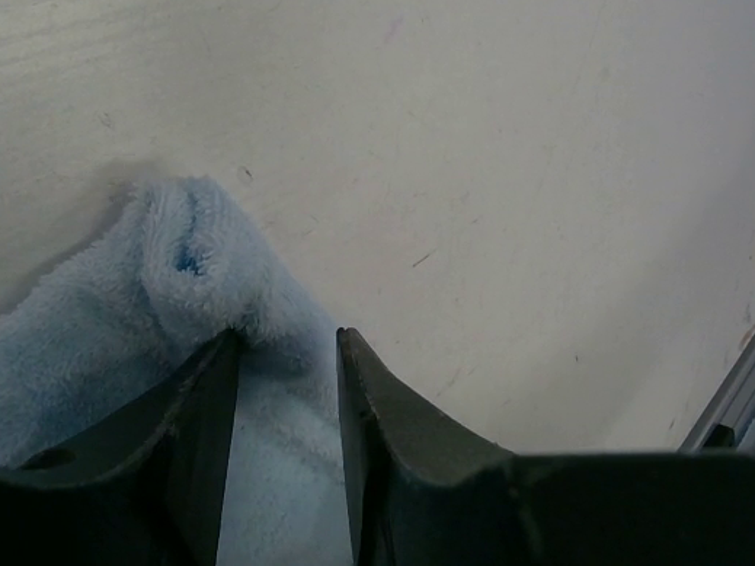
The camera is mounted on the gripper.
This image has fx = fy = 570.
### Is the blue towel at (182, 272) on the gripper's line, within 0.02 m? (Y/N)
N.

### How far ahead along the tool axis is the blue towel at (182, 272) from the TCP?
Approx. 0.007 m.

